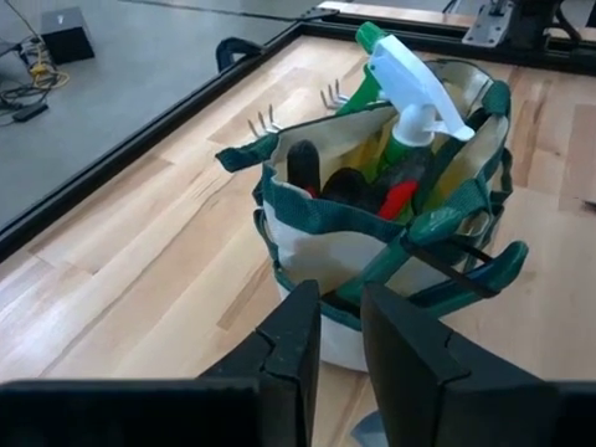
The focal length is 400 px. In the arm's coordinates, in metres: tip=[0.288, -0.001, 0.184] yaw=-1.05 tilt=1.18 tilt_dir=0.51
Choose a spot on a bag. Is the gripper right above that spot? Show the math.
Bag: pixel (334, 246)
Spot straight below the gripper: below the image
Error right in the image ≈ 0.003 m
Error up in the image ≈ 0.060 m
Image right, in the arm's axes = (cos(yaw), sin(yaw)) = (cos(-1.05), sin(-1.05)) = (0.498, -0.867)
Image up, in the arm's axes = (-sin(yaw), cos(yaw)) = (0.867, 0.498)
Move = error right × image right + error up × image up = 0.003 × (0.498, -0.867) + 0.060 × (0.867, 0.498) = (0.054, 0.027) m
Target = tip + move = (0.288, -0.001) + (0.054, 0.027) = (0.342, 0.026) m
Length of the move = √(0.054² + 0.027²) = 0.060 m
Lined up (within 0.02 m)? 0.060 ≥ 0.02, so no
